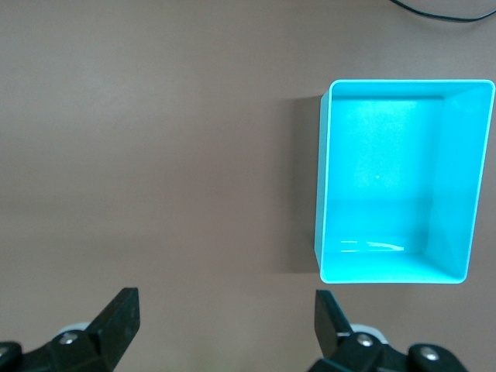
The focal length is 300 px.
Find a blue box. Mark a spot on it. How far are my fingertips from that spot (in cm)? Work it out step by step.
Where the fingertips would meet: at (230, 296), depth ≈ 16.4 cm
Blue box: at (401, 142), depth ≈ 54.6 cm
Ahead = object depth - fingertip depth = 54.6 - 16.4 = 38.2 cm
Right of the fingertips ≈ 28.9 cm
Down from the fingertips ≈ -14.1 cm
Distance = √(ahead² + right² + down²) = √(38.2² + 28.9² + (-14.1)²) = 49.9 cm
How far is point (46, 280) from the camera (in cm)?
60.8
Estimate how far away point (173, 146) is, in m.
0.553
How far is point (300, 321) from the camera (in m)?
0.617
